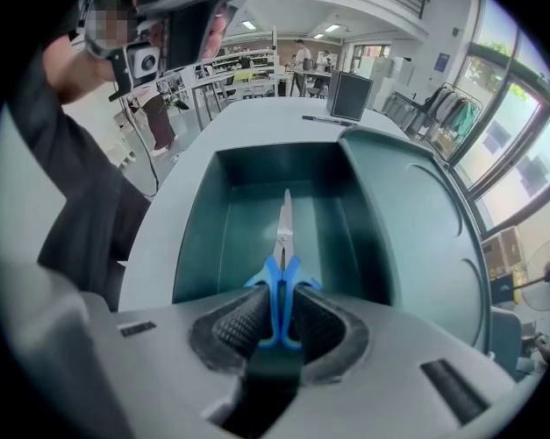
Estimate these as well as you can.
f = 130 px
Taking depth into account, the spot at 328,124 and the spot at 256,129 are 17.4 cm apart.
The nearer to the camera, of the spot at 328,124 and the spot at 168,206, is the spot at 168,206.
Straight-line distance, the spot at 230,145 to the spot at 168,206: 16.1 cm.
The distance separating the spot at 219,122 and the spot at 345,122 is roughly 33.5 cm.
The camera depth at the spot at 230,145 is 24.0 cm.
The spot at 174,155 appears at a camera distance of 138.7 cm.
Looking through the camera, the spot at 219,122 is about 31.0 cm away.
